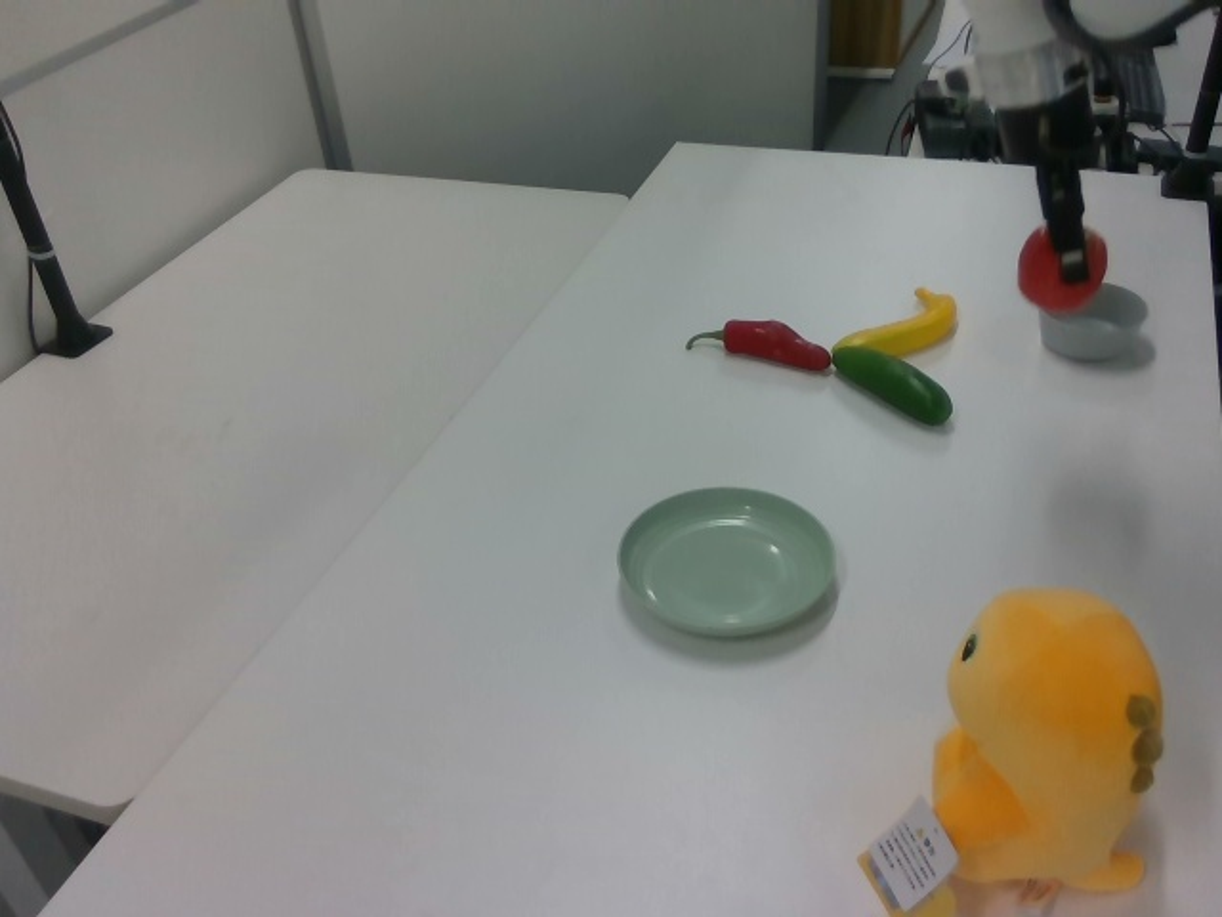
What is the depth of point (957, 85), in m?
1.019
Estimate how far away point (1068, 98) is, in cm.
97.3
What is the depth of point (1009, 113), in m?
0.996
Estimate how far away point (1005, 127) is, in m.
0.993
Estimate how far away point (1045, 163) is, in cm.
98.7
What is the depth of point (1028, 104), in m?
0.955
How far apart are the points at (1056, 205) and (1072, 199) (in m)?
0.012
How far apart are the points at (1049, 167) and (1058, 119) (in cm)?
4.1
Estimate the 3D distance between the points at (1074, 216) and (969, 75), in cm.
15.0
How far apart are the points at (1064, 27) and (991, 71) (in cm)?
11.6
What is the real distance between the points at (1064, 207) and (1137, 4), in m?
0.203
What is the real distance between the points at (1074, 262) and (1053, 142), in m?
0.112
